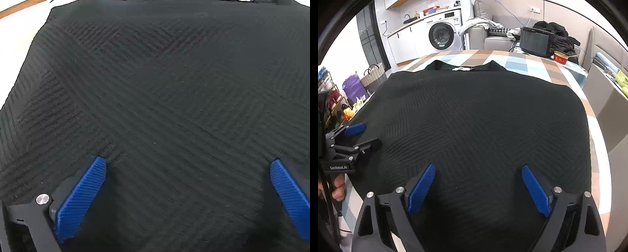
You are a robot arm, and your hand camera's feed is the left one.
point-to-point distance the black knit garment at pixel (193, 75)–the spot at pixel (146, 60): 46 millimeters
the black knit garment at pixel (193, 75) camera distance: 164 millimeters
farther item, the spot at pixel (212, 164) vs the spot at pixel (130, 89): the spot at pixel (130, 89)
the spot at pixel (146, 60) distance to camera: 177 millimeters
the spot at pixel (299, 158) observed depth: 115 millimeters
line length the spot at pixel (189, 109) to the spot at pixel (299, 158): 92 millimeters
